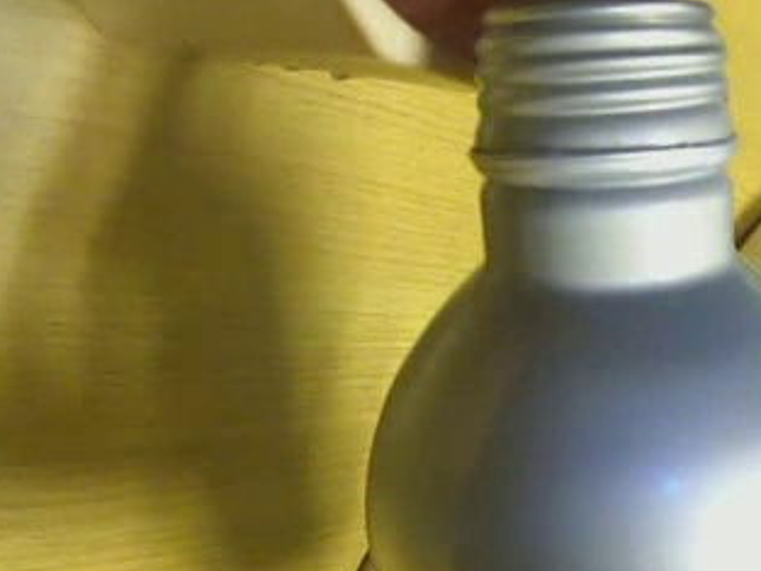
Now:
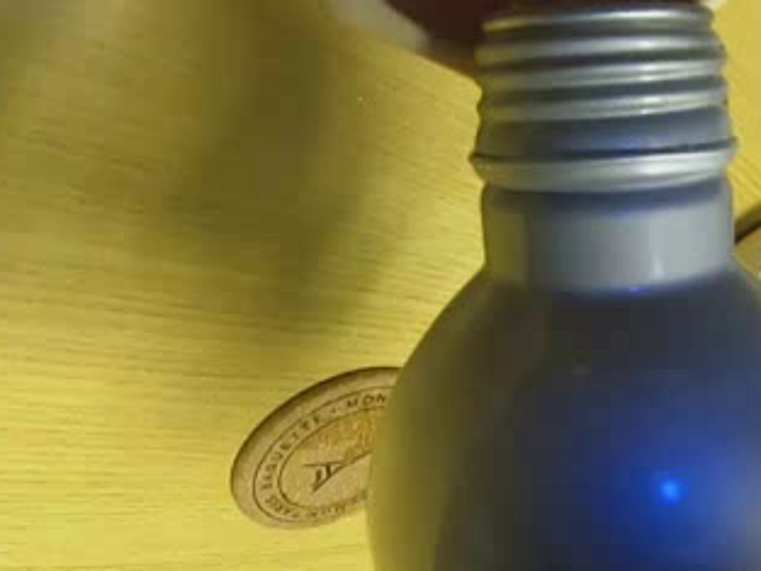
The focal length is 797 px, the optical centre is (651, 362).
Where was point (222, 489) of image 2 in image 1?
out of view
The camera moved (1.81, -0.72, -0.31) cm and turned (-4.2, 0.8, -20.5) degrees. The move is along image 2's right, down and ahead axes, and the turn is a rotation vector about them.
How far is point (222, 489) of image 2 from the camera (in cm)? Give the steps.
Same point in image 1: out of view, so can't triangulate
Depth: about 28.1 cm
